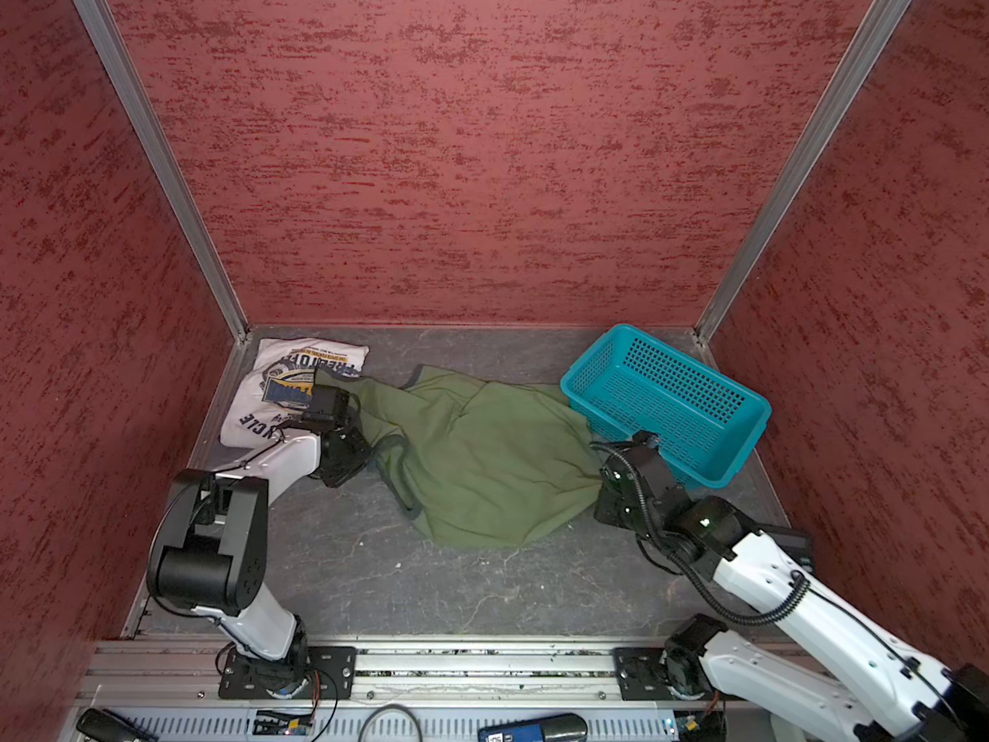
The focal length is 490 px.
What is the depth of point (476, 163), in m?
0.930
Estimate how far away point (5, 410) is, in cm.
61.0
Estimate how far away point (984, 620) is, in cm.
61.4
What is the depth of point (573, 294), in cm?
118.8
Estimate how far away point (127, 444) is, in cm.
84.5
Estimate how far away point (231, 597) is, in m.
0.460
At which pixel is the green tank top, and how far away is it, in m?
(468, 462), 0.990 m
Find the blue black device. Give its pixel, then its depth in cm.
(564, 730), 66.2 cm
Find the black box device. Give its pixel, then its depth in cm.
(103, 726), 68.5 cm
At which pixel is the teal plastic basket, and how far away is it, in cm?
(705, 421), 106.8 cm
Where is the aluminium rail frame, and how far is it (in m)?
(422, 713), 0.724 m
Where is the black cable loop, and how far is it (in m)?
(365, 723), 0.703 m
